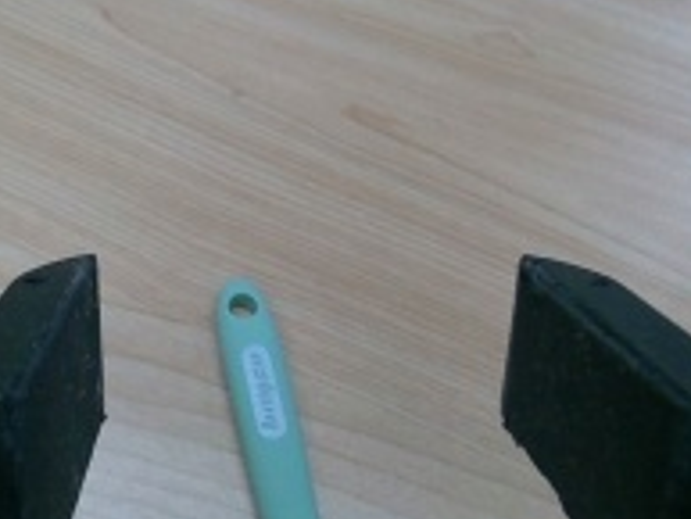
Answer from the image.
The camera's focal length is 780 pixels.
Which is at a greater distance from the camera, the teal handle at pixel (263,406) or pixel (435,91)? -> pixel (435,91)
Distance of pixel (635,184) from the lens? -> 25.8 centimeters
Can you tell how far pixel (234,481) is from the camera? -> 18.0 centimeters
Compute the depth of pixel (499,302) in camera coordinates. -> 22.3 centimeters
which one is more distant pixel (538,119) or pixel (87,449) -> pixel (538,119)
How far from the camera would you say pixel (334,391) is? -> 19.8 centimeters
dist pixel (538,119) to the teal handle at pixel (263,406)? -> 14.1 centimeters
